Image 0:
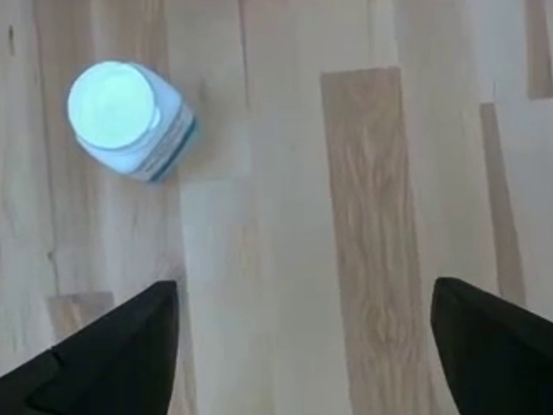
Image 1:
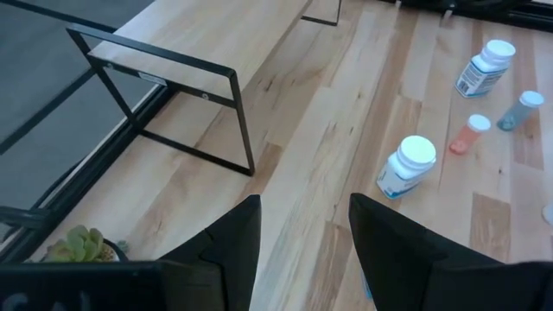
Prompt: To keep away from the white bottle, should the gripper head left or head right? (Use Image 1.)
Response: left

